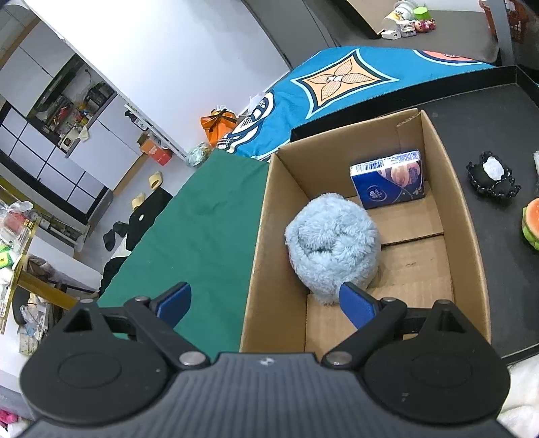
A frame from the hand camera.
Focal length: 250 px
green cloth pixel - (202,229)
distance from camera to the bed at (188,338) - No bed visible
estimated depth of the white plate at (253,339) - White plate not found
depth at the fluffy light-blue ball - 18.1 cm
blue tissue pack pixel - (387,182)
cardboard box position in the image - (438,189)
